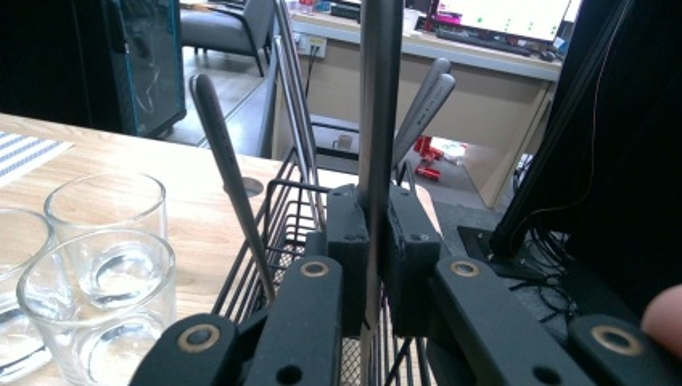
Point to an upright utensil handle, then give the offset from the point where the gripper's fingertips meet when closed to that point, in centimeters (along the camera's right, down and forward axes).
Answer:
(375, 103), offset (-0.1, -2.6, -3.5)

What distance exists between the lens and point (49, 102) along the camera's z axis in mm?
1288

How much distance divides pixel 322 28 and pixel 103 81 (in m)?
0.874

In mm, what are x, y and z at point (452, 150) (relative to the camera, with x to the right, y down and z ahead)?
(763, -286, 2353)

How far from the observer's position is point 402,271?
78 millimetres

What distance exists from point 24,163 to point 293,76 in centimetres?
37.8

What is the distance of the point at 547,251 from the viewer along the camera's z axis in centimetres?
141.3

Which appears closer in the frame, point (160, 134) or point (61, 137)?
point (61, 137)

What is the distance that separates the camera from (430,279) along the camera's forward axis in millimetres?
77

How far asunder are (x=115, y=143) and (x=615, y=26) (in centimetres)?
130.7

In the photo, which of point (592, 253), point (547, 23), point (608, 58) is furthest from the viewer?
point (547, 23)

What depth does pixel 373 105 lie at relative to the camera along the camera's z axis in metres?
0.077

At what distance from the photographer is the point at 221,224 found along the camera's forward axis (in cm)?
37.4

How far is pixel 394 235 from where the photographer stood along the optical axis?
0.269 ft

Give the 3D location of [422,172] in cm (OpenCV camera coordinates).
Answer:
(48.4, -11.7, 204.7)

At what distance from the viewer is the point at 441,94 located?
236mm

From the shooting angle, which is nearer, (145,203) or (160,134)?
(145,203)

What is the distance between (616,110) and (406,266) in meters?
1.322
